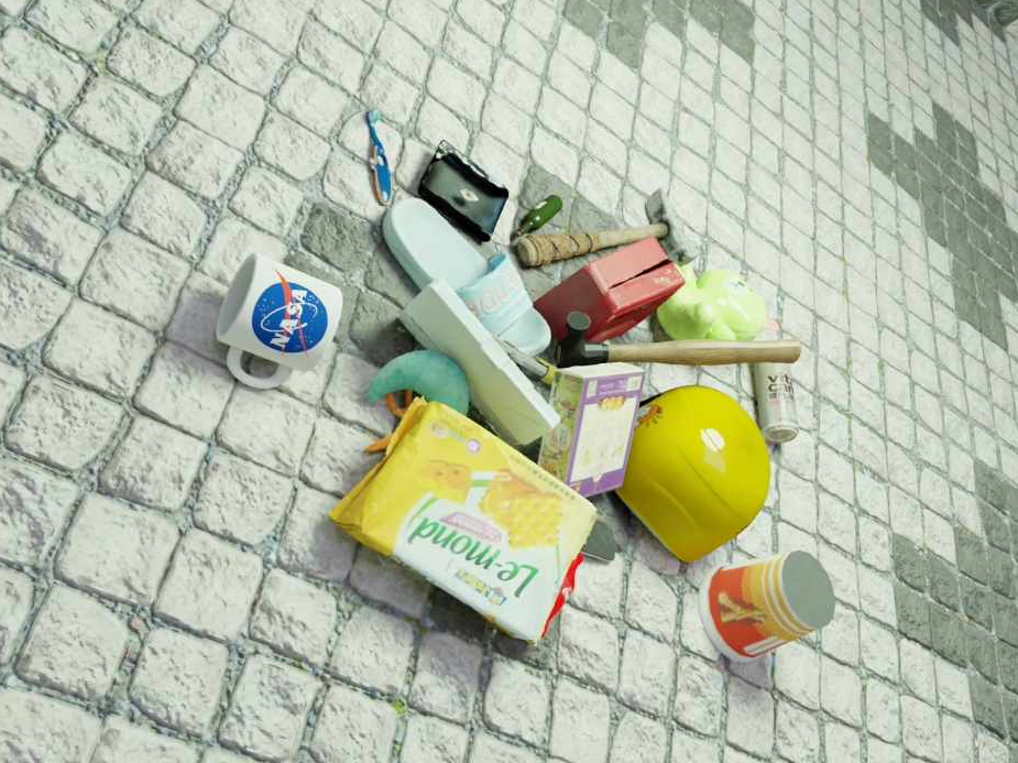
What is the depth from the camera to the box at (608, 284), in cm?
127.4
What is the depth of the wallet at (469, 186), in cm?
126.0
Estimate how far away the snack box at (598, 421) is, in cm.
113.8
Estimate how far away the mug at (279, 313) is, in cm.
98.5
